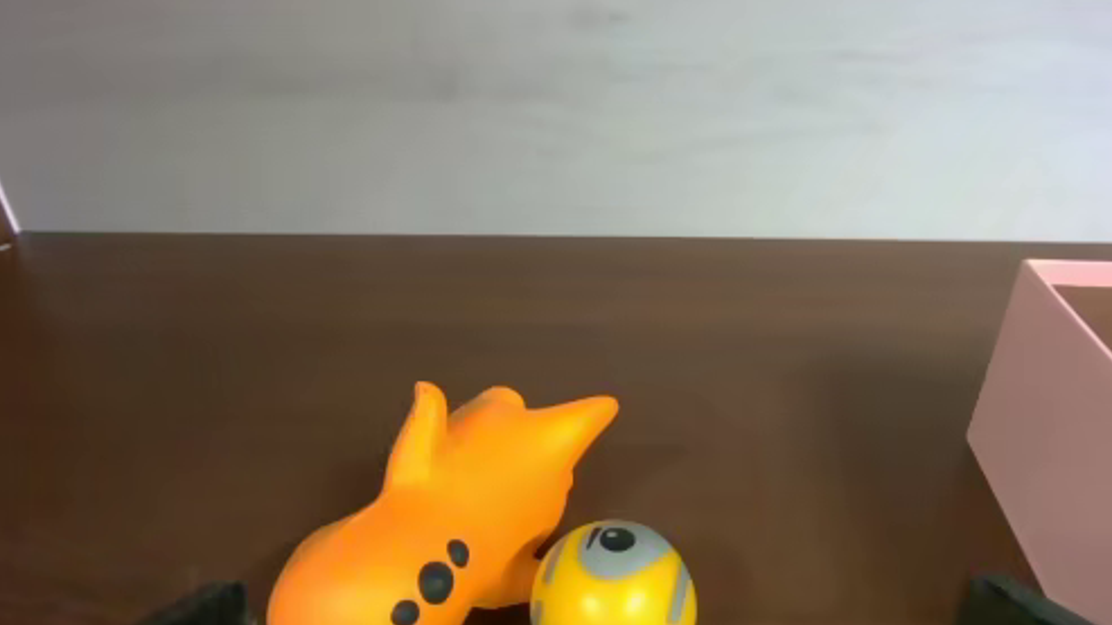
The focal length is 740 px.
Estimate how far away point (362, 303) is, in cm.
52.2
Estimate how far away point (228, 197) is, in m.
0.61
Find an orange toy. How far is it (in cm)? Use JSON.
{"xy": [425, 558], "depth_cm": 24.4}
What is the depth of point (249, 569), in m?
0.31
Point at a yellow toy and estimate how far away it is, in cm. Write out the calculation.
Location: (612, 599)
Edge pixels: (531, 606), (695, 606)
Size in the image = 695 − 531 = 164 px
Real size ≈ 5.7 cm
Distance from the camera = focal length × real size ÷ size in the image = 740 × 5.7 ÷ 164 = 25.7 cm
